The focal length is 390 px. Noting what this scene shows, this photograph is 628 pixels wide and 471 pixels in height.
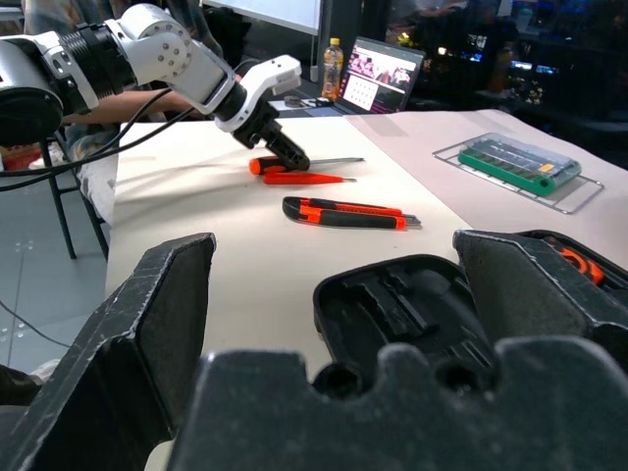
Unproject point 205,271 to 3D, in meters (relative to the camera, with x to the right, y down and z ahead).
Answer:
(-0.025, 0.009, 0.095)

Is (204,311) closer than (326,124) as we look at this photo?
Yes

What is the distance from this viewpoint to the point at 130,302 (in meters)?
0.06

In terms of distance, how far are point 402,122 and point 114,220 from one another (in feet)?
1.86

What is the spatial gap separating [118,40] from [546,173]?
526 millimetres

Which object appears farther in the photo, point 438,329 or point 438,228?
point 438,228

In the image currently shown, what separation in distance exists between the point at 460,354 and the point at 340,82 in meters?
0.97

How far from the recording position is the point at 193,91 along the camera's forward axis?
39.5 cm

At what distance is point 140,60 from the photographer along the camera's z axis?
1.126 ft

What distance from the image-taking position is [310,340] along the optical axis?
29.0cm

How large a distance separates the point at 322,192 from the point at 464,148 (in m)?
0.27

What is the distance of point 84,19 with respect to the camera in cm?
82.8

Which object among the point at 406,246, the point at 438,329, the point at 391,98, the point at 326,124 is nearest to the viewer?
the point at 438,329

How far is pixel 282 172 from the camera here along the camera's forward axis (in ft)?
1.67

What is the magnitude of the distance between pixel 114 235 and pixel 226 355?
37.8 centimetres

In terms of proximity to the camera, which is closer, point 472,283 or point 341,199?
point 472,283

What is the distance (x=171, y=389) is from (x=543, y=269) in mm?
67

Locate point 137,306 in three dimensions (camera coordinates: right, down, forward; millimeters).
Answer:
(-27, 11, 61)

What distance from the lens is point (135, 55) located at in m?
0.34

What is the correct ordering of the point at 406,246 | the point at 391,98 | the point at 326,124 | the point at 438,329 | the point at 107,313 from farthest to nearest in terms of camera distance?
the point at 391,98 → the point at 326,124 → the point at 406,246 → the point at 438,329 → the point at 107,313

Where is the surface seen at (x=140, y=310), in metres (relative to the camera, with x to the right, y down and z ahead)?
(-0.026, 0.012, 0.060)

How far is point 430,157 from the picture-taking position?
612mm

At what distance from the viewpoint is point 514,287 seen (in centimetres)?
7.5
